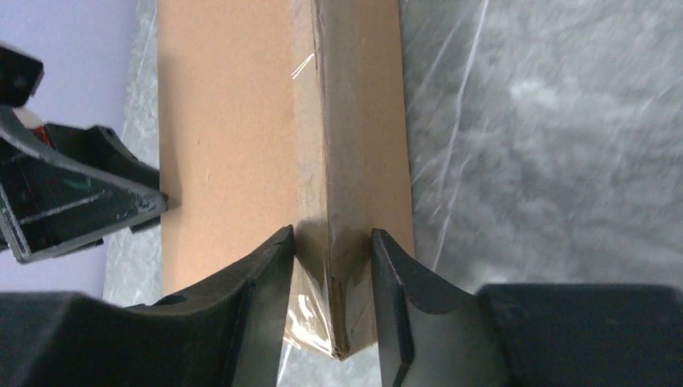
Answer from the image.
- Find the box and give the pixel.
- (242,121)
